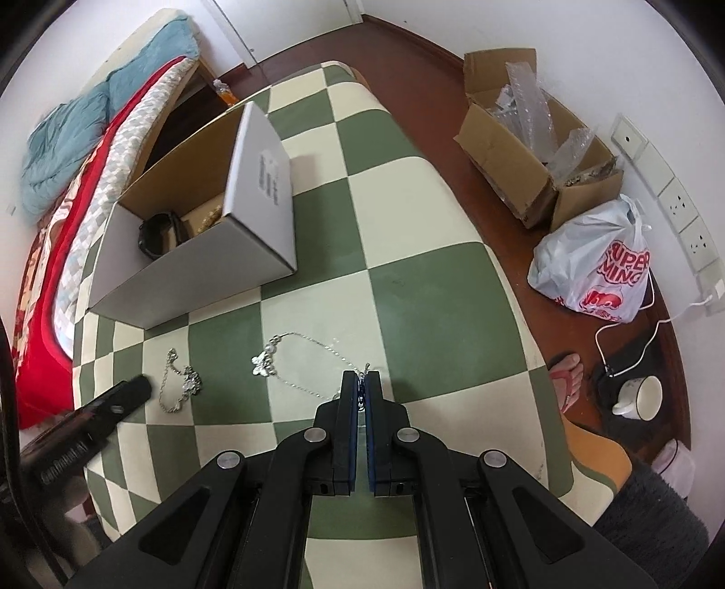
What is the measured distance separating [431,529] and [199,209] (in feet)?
0.95

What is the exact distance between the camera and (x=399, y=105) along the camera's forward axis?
31.71 inches

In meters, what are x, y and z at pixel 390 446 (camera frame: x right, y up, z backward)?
(0.009, -0.039, -0.073)

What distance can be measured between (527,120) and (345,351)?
0.71 meters

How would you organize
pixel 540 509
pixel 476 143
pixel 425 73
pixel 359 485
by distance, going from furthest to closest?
pixel 425 73, pixel 476 143, pixel 359 485, pixel 540 509

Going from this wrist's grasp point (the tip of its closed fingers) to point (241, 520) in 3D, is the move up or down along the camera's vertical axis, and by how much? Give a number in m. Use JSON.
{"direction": "down", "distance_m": 0.017}

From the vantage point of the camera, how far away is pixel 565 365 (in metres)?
0.44

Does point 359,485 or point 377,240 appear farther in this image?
point 377,240

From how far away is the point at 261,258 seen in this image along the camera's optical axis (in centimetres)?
14.9

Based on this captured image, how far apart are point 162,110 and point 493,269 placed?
3.967 feet

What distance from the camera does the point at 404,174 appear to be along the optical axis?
0.577 ft

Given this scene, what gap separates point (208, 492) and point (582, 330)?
2.189 ft

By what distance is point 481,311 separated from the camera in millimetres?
139

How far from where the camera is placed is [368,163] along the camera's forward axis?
0.19 metres

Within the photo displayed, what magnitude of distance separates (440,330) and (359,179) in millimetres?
119

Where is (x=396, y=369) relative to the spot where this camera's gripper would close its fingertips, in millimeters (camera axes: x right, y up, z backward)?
(18, 4, -13)

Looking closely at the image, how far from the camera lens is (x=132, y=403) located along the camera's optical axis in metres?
0.10

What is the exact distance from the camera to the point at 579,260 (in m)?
0.40

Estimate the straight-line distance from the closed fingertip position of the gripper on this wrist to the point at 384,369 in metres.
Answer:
0.02

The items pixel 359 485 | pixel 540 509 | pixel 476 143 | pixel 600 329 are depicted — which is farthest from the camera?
pixel 476 143

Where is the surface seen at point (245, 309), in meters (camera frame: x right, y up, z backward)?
(-0.078, -0.001, -0.179)

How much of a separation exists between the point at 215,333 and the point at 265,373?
0.06m

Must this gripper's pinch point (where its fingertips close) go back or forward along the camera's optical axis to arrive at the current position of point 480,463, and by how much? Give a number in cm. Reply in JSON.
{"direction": "back", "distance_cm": 6.9}

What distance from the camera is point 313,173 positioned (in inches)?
7.79

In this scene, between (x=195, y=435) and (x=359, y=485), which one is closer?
(x=359, y=485)

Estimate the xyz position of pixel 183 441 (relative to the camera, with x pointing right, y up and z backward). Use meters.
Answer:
(-0.137, -0.103, -0.166)

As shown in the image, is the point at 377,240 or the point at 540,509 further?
the point at 377,240
